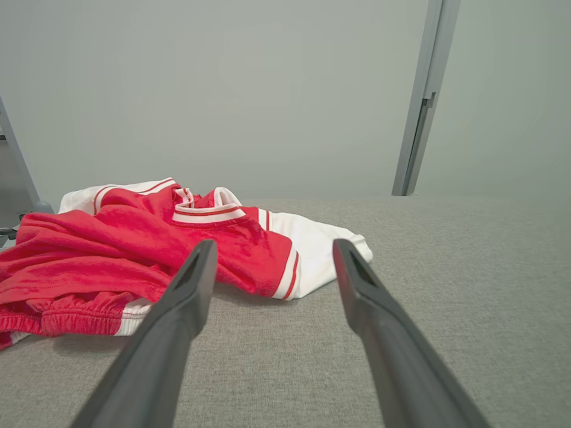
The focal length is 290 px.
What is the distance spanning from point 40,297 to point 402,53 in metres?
0.77

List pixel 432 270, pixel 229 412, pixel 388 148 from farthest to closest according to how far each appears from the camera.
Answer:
pixel 388 148 → pixel 432 270 → pixel 229 412

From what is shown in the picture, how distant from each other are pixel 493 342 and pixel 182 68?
2.384 feet

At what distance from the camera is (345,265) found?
90 mm

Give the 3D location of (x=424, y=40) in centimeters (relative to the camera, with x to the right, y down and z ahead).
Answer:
(30.9, -38.7, 65.5)

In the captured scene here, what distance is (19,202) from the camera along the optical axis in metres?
1.28

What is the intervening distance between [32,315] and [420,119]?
0.82m

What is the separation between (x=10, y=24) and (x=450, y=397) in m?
0.93

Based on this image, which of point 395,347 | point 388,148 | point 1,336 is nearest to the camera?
point 395,347

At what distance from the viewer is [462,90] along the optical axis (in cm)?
71.0

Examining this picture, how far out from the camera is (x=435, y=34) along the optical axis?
654 millimetres

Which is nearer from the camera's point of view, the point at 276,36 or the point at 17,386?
the point at 17,386

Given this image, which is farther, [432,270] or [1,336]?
[432,270]

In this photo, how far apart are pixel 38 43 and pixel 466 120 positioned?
1.01m

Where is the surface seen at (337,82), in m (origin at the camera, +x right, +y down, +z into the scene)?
(0.120, -0.303, 0.685)

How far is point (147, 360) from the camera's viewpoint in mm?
63

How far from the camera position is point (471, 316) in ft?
0.80

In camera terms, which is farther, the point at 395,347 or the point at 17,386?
the point at 17,386

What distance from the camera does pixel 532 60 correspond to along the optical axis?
68.1 cm

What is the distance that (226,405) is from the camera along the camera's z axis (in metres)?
0.18

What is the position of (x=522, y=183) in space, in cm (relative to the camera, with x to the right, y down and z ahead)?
(67.6, -8.6, 82.1)

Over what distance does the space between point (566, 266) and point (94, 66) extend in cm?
89.4

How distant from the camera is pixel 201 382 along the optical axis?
19.6cm
